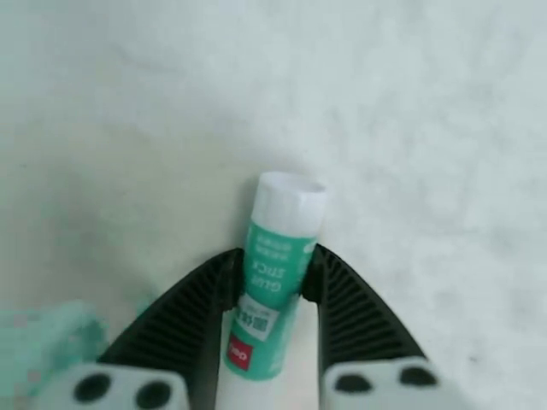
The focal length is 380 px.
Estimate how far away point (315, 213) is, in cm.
12.7
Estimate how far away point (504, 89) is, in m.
0.128
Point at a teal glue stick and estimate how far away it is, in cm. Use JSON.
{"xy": [289, 201], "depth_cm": 12.3}
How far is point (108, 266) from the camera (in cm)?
15.2
